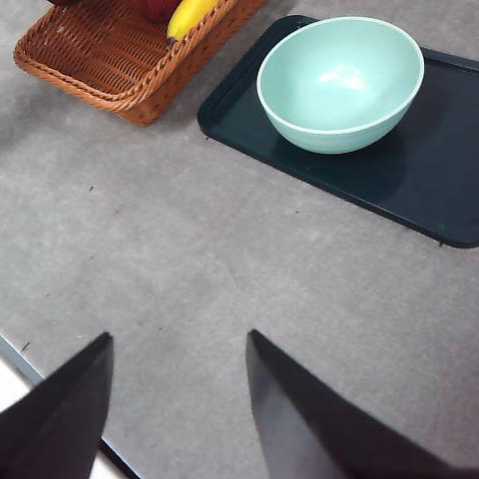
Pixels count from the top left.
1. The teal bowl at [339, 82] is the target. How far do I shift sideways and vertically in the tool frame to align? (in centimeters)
14.1 cm to the right; 5.6 cm up
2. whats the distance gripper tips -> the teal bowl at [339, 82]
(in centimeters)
34.9 cm
